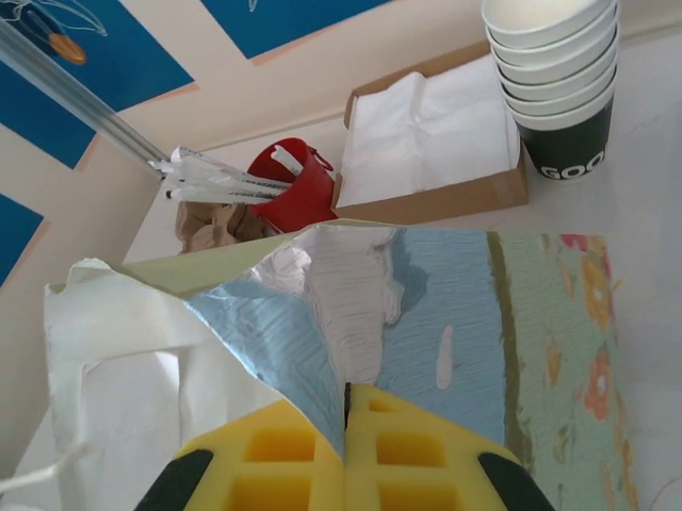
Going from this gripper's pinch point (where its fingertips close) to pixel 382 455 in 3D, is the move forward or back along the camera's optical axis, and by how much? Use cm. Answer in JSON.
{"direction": "back", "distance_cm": 2.4}

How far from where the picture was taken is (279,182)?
1.573 feet

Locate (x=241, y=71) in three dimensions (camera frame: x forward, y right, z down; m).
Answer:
(0.669, -0.157, -0.295)

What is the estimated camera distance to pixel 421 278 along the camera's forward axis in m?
0.13

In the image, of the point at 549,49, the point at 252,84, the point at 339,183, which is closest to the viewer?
the point at 549,49

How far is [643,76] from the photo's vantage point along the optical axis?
0.43m

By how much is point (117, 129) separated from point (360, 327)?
3.050 feet

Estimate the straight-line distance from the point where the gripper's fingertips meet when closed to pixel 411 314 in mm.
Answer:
41

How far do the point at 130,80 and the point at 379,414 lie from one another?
2.786 ft

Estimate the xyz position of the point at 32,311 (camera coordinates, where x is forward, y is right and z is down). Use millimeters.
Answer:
(742, -548, 100)

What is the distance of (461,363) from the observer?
0.14 meters

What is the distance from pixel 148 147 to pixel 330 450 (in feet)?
3.23

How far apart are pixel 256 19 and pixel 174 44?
0.16 m

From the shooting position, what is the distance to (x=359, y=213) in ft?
1.59

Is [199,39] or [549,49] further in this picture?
[199,39]

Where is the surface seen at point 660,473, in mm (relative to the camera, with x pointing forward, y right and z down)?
(281, 217, 147)

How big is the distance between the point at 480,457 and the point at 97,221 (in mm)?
941

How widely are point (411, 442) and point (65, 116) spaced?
0.95 metres

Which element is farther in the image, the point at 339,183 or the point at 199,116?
the point at 199,116

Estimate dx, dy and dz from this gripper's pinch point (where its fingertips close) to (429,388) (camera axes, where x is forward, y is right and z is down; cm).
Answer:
(3.3, 2.6, 0.7)

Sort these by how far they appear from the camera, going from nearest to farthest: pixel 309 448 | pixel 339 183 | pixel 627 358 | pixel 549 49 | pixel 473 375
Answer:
pixel 309 448
pixel 473 375
pixel 549 49
pixel 627 358
pixel 339 183

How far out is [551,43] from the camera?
0.28m

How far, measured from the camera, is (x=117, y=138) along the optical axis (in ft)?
2.87

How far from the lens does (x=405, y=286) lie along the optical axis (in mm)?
126

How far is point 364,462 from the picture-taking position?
0.06m

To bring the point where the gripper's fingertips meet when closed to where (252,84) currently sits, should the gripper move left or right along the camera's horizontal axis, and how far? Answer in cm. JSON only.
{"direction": "left", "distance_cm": 14.4}

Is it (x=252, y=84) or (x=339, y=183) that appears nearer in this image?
(x=339, y=183)
